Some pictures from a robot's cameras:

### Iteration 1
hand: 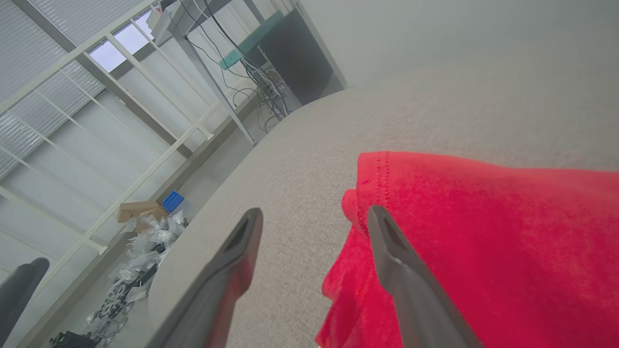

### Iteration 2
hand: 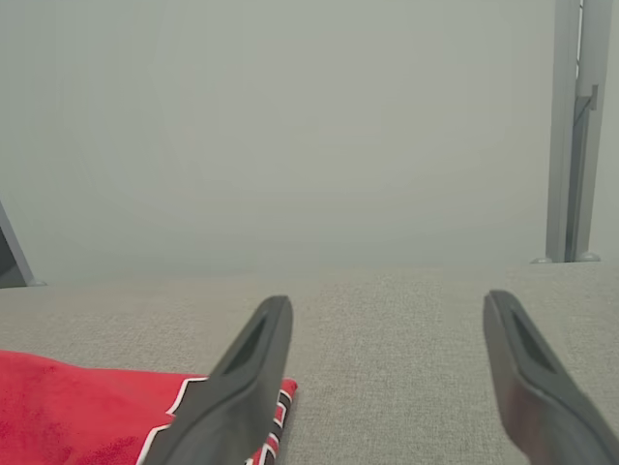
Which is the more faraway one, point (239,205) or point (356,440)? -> point (239,205)
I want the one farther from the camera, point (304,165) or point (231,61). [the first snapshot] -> point (231,61)
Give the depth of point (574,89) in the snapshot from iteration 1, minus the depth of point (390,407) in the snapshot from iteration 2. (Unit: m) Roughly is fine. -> -0.10
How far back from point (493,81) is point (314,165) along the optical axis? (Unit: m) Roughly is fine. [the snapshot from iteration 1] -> 0.09
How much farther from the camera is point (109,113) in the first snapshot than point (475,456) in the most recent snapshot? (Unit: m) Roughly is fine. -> 1.66
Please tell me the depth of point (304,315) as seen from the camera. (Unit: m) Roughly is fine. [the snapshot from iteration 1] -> 0.19
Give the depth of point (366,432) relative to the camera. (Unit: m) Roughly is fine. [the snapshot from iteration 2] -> 0.27
